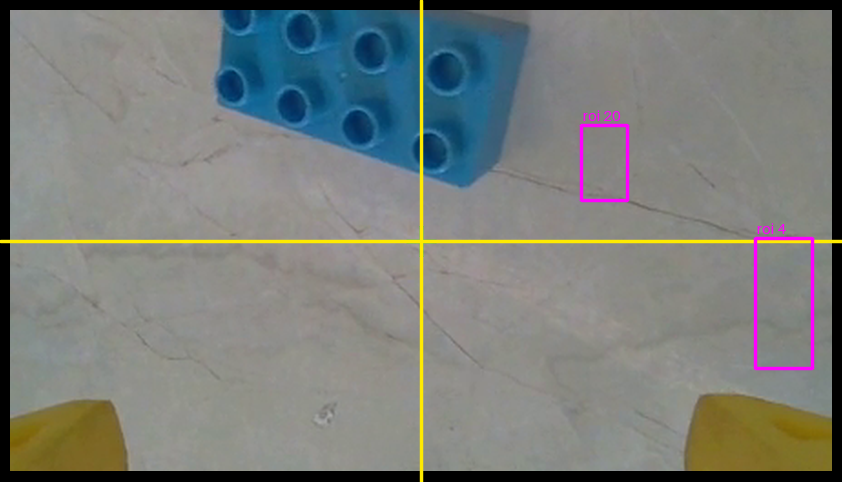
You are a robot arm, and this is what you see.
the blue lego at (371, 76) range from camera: 5.7 inches
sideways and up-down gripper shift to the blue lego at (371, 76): 0.2 inches to the left / 1.0 inches up
